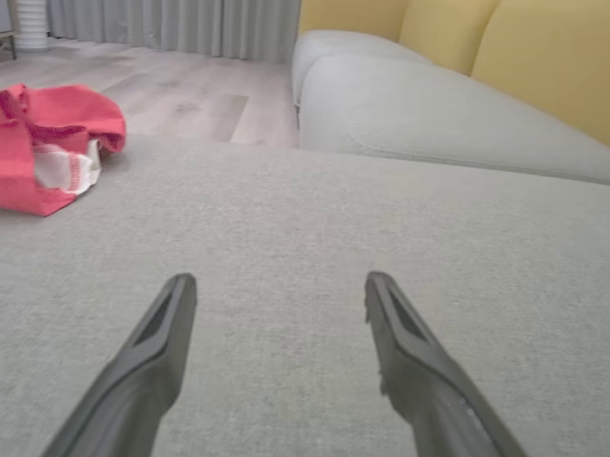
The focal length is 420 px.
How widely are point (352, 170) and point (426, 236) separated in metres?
0.134

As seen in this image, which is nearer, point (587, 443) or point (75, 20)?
point (587, 443)

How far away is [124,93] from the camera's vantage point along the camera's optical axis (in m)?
2.106

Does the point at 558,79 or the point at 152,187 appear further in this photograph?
the point at 558,79

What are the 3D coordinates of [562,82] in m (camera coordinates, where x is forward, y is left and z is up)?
(1.099, -0.643, 0.365)

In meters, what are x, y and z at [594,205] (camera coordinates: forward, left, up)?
(0.419, -0.279, 0.022)

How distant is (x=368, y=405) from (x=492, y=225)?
0.689ft

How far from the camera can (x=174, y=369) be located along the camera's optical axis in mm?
81

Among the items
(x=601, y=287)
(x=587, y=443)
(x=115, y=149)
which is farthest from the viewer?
(x=115, y=149)

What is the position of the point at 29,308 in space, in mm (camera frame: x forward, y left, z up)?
(205, 141, -41)

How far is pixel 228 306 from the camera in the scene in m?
0.224

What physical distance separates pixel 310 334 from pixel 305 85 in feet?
4.745

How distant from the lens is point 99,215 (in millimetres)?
287

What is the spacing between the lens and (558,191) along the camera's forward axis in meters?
0.440

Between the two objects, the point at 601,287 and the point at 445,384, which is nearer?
the point at 445,384

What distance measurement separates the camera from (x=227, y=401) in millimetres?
179

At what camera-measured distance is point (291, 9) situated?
11.398 ft

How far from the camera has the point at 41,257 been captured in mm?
240

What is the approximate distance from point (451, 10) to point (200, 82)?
142.4 cm

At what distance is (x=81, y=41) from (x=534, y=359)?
4.195m

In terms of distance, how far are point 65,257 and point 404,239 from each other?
0.221 metres

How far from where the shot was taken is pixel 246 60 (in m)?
3.512

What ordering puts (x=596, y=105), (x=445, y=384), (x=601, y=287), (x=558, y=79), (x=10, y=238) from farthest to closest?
1. (x=558, y=79)
2. (x=596, y=105)
3. (x=601, y=287)
4. (x=10, y=238)
5. (x=445, y=384)
